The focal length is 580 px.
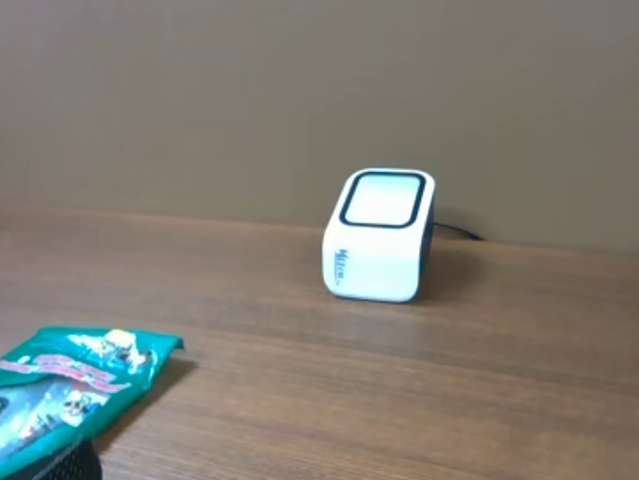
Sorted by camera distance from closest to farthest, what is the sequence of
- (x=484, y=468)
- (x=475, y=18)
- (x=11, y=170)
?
1. (x=484, y=468)
2. (x=475, y=18)
3. (x=11, y=170)

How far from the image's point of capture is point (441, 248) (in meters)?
0.621

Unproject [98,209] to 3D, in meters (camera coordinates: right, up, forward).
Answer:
(-0.303, 0.041, 0.831)

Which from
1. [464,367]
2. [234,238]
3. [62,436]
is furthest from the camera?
[234,238]

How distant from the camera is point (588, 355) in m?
0.420

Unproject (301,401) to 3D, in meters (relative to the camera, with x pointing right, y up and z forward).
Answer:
(-0.012, -0.114, 0.404)

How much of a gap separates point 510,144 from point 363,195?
6.50 inches

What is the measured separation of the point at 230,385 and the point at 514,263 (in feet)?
1.031

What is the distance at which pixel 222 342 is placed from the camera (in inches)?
19.07

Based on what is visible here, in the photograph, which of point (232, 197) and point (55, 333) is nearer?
point (55, 333)

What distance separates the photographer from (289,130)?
669 millimetres

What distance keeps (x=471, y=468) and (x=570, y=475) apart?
2.25 inches

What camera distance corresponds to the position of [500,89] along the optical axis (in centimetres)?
56.3

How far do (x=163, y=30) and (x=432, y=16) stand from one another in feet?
1.018

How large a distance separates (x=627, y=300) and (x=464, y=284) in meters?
0.147

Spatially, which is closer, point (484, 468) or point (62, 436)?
point (484, 468)

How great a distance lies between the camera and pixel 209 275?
1.994 feet

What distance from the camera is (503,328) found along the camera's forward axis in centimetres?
46.5

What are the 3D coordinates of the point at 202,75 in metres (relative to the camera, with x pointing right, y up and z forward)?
(-0.132, 0.189, 0.684)

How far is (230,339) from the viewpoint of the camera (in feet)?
1.605

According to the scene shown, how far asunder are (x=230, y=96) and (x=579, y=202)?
40.5 cm

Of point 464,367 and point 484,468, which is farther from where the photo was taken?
point 464,367

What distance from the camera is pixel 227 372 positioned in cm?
44.3
